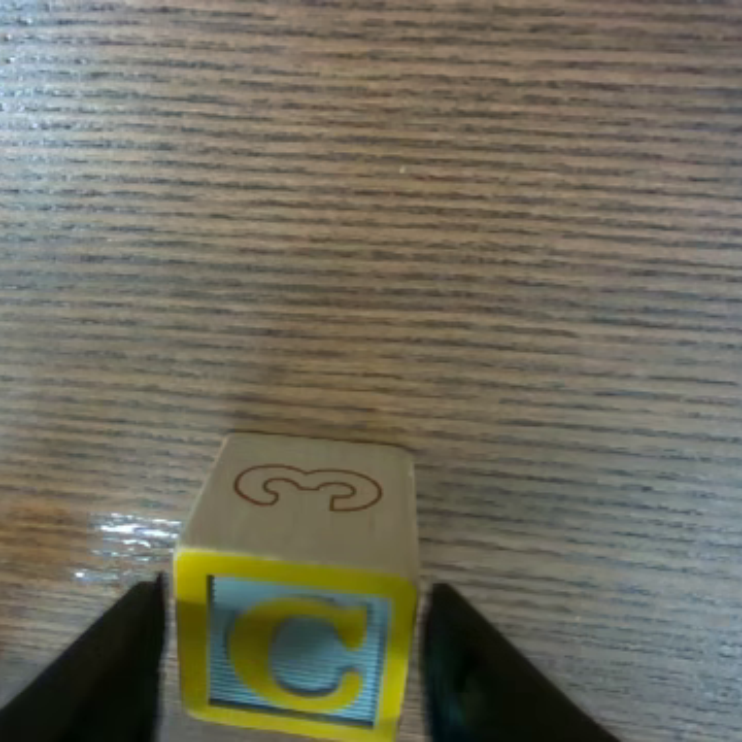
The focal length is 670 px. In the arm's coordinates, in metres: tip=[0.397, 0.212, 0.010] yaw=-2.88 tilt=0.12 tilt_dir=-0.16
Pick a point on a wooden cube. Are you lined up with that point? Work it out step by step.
Wooden cube: pixel (297, 555)
Spot straight below the gripper: (293, 614)
Gap right in the picture ≈ 0.001 m
Gap up in the picture ≈ 0.017 m
Picture right, in the arm's axes = (cos(yaw), sin(yaw)) = (cos(-2.88), sin(-2.88)) = (-0.966, -0.259)
Picture up, in the arm's axes = (-sin(yaw), cos(yaw)) = (0.259, -0.966)
Move = gap right × picture right + gap up × picture up = 0.001 × (-0.966, -0.259) + 0.017 × (0.259, -0.966) = (0.003, -0.017) m
Goal = tip + move = (0.397, 0.212) + (0.003, -0.017) = (0.400, 0.195) m
Length of the move = √(0.003² + (-0.017)²) = 0.017 m
Lined up (within 0.02 m)? 0.017 < 0.02, so yes
